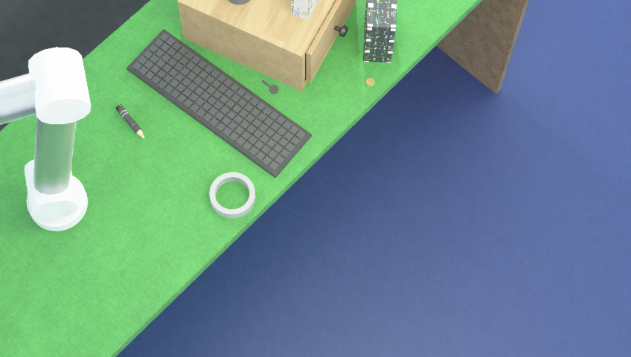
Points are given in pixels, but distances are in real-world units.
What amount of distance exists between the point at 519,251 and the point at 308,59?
44.45 inches

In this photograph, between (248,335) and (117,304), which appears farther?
(248,335)

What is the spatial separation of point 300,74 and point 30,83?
72.2cm

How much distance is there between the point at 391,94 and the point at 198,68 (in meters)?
1.04

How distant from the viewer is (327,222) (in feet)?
11.89

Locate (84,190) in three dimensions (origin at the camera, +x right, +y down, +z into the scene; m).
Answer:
(-0.501, 0.025, 2.738)

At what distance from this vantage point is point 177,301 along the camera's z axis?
11.577ft

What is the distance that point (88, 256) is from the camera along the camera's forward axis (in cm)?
271.3

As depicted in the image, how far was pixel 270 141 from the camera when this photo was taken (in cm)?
280.2

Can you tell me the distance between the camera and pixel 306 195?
3656 millimetres

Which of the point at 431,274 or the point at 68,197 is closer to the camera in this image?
the point at 68,197

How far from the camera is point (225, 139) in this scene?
2.81 m

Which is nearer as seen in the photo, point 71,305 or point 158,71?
point 71,305

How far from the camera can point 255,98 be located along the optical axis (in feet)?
9.33

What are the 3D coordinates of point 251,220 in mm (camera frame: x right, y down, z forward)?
(-140, 92, 2750)

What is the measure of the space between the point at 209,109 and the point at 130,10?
2.556ft

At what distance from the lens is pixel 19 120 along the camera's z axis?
111.59 inches
